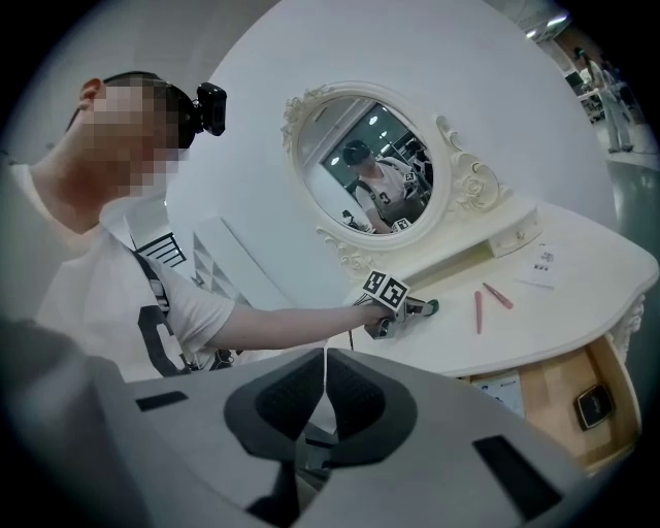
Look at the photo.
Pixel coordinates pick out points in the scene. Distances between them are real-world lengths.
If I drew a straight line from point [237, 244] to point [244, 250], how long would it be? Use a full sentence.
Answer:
The actual distance between point [237, 244] and point [244, 250] is close to 7.2 cm.
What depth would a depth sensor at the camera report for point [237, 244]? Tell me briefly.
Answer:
The camera is separated from point [237, 244] by 113.4 cm.
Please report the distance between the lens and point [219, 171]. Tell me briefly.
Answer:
The image puts point [219, 171] at a depth of 86.5 cm.
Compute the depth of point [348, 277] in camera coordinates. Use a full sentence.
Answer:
From the viewpoint of this photo, point [348, 277] is 72.9 cm away.
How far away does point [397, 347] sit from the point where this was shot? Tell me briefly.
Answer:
The distance between the lens and point [397, 347] is 37.4 cm.
